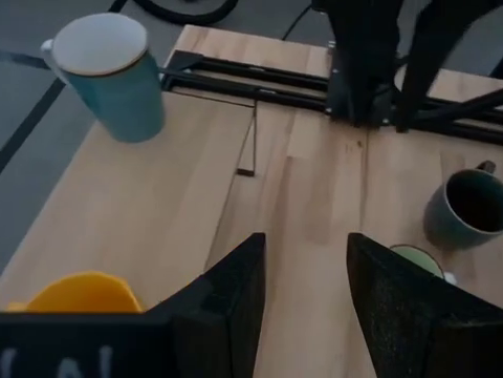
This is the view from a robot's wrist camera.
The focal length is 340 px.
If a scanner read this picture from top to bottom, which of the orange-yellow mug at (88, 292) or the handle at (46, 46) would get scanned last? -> the orange-yellow mug
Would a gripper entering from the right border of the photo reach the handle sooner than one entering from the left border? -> no
